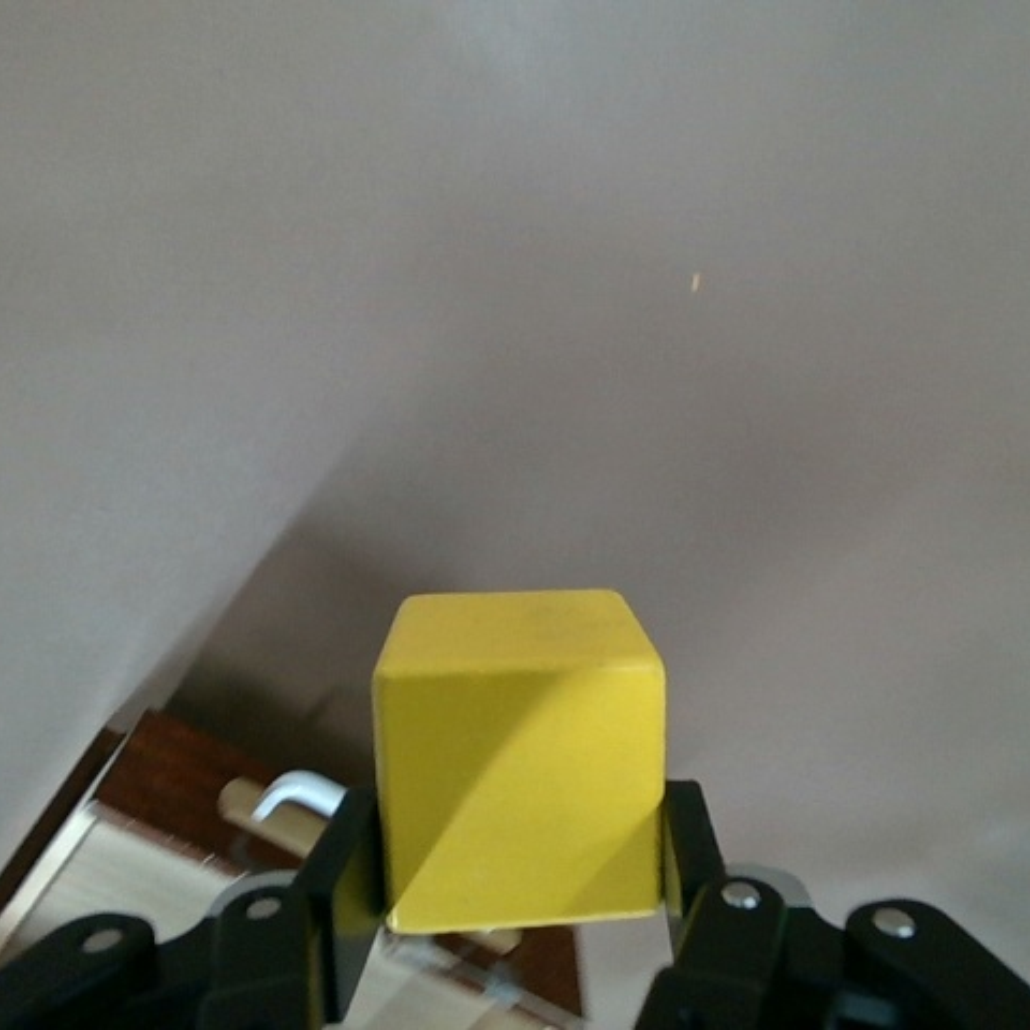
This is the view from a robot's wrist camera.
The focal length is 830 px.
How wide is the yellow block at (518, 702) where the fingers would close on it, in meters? 0.048 m.
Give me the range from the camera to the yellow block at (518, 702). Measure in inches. 5.4 in.
